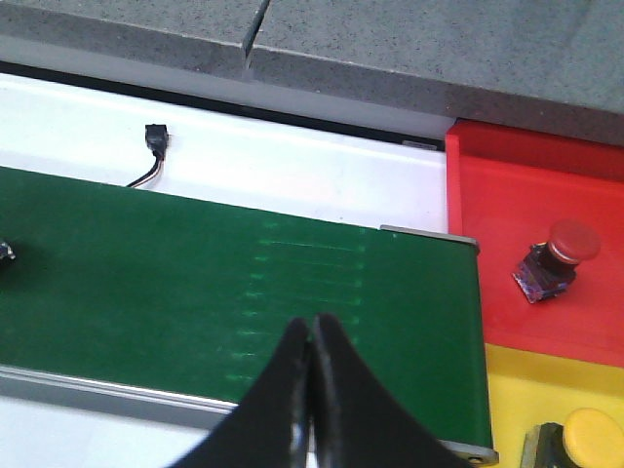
gripper advance needed to reach the green conveyor belt at (141, 288): 19.6 cm
lateral correction for the yellow tray at (536, 389): right: 17.5 cm
the yellow tray at (536, 389) ahead of fingertips along the gripper's pointing direction: 21.4 cm
the yellow tray at (536, 389) up/down from approach axis (gripper frame): down: 18.5 cm
lateral gap from the fingertips to the green conveyor belt at (141, 288): left: 11.9 cm
